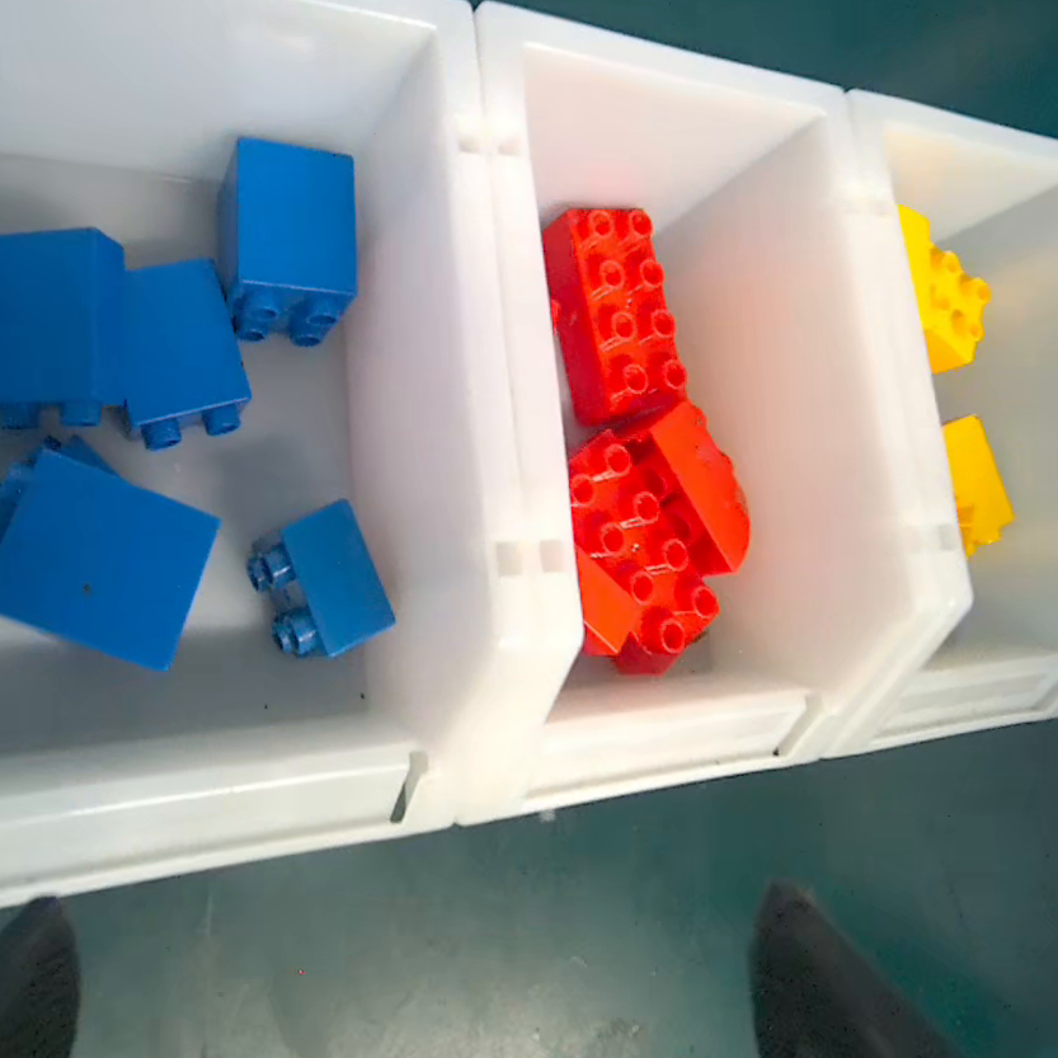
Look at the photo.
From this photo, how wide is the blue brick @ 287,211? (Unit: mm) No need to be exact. 35 millimetres
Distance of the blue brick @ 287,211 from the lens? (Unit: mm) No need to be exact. 221 millimetres
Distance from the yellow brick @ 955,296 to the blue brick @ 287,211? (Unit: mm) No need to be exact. 245 millimetres
